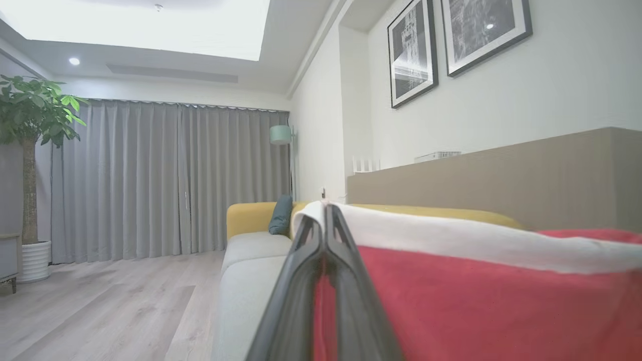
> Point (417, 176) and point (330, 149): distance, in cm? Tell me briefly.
Approximately 120 cm.
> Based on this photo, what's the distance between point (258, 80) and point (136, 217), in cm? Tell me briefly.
approx 247 cm
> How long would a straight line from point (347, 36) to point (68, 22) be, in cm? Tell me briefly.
Best guess: 254 cm.
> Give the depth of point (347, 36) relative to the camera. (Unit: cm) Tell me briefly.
Around 204 cm.
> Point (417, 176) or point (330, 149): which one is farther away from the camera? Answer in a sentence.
The more distant is point (330, 149).
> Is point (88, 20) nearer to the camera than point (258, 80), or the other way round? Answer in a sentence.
Point (88, 20) is closest.
